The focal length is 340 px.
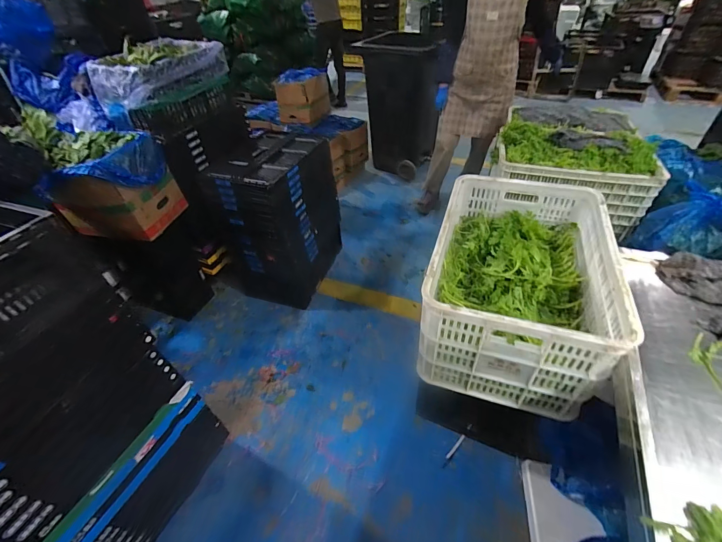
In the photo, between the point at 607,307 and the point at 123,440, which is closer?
the point at 607,307

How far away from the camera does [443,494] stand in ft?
4.045

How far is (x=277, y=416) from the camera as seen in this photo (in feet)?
4.844

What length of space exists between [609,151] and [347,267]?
139.8 centimetres

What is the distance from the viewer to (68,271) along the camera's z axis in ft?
2.502

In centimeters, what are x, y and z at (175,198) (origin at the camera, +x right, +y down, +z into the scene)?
(-83.1, -32.4, 154.2)

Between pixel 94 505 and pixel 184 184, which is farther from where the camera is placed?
pixel 184 184

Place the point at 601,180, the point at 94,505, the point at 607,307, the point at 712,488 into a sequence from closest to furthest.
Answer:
the point at 712,488 → the point at 607,307 → the point at 94,505 → the point at 601,180

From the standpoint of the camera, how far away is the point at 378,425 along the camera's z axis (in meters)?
1.440

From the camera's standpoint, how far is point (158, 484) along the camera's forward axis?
1052 millimetres

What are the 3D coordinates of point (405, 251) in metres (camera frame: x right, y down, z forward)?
(0.298, -0.131, 2.319)

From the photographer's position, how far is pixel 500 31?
177.8cm

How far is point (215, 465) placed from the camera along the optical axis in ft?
4.308

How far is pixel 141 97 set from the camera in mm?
1420

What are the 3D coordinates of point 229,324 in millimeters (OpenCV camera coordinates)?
(-721, 290, 1877)

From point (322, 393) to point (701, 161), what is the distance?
193.6 cm

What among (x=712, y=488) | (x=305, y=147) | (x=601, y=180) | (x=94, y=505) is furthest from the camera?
(x=305, y=147)

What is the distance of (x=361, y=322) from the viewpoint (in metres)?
1.839

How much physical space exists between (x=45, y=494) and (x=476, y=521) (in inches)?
47.28

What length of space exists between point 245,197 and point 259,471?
1116 mm

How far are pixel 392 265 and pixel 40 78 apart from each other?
201.2cm

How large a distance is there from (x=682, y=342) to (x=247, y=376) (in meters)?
1.567

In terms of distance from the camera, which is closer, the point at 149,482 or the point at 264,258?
the point at 149,482
